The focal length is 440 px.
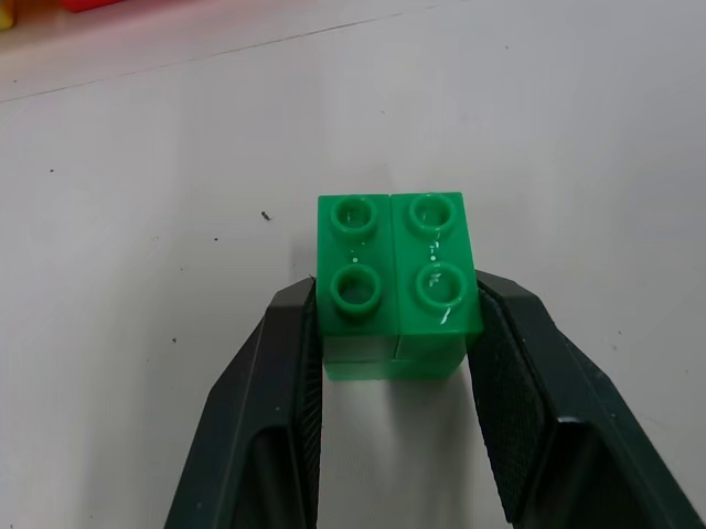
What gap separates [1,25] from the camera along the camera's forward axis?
192 mm

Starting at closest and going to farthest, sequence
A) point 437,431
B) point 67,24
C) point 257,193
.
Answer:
1. point 437,431
2. point 257,193
3. point 67,24

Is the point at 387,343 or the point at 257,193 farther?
the point at 257,193

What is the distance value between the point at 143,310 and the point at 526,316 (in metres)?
0.103

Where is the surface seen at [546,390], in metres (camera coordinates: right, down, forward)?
(0.027, 0.018, 0.061)

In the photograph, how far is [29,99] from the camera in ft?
0.576

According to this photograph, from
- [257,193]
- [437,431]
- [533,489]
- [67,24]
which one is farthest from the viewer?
[67,24]

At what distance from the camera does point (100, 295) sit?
12.7cm

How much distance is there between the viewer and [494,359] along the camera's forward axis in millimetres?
76

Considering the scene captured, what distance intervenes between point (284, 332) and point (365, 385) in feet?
0.130

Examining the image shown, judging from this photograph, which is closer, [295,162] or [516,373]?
[516,373]

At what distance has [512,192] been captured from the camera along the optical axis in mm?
127

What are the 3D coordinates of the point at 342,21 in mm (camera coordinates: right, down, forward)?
(-4, -96, 169)

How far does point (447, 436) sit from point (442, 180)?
74 mm

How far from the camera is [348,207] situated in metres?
0.092

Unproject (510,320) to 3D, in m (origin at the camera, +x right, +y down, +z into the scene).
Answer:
(0.026, 0.009, 0.072)

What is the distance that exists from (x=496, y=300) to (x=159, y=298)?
0.095 meters

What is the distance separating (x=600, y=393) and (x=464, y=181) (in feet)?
0.271

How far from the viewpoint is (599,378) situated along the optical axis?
0.063 m

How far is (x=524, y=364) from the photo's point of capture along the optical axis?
0.065 meters

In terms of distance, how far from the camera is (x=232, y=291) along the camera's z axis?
12.3 cm

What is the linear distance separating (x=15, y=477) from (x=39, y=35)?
188mm
